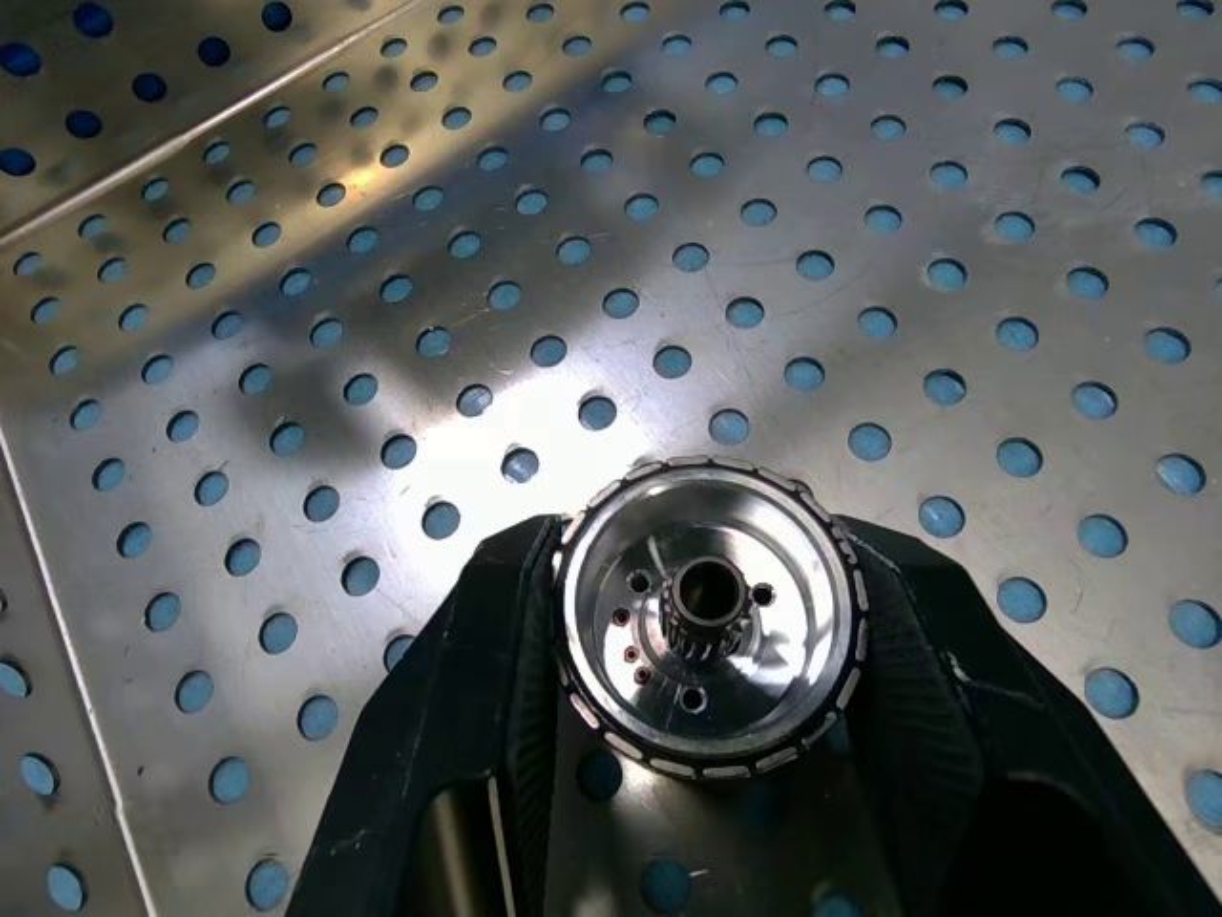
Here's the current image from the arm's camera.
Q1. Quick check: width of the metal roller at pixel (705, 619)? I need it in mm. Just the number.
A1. 33

